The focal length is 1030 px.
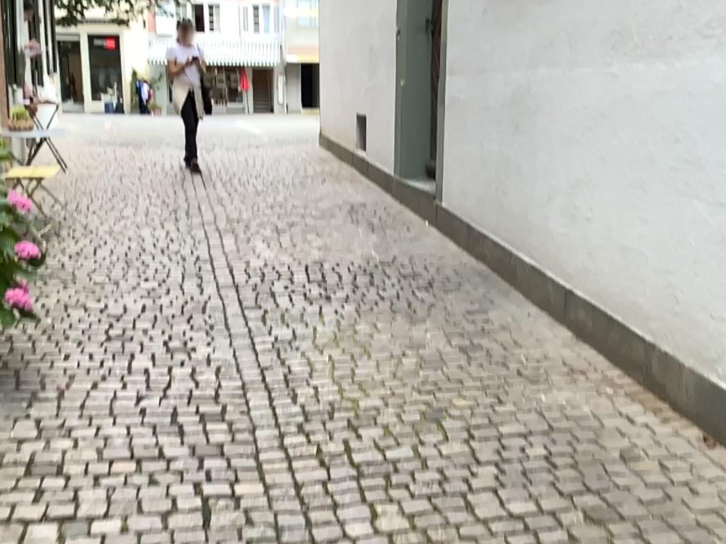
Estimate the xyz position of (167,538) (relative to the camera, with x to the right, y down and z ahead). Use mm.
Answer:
(-559, 763, 2895)

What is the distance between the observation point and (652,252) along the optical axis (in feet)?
13.4

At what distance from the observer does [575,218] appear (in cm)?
487

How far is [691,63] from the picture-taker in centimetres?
375

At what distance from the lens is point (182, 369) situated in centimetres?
438

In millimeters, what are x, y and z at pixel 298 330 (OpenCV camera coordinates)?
(-308, 281, 4926)

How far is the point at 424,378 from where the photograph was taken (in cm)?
424

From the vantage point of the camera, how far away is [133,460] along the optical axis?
11.2 feet

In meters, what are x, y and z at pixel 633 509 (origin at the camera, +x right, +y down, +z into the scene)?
(0.81, 0.71, 3.03)

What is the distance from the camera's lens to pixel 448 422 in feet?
12.3

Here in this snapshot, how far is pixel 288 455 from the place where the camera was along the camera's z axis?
11.5 feet

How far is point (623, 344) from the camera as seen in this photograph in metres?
4.29
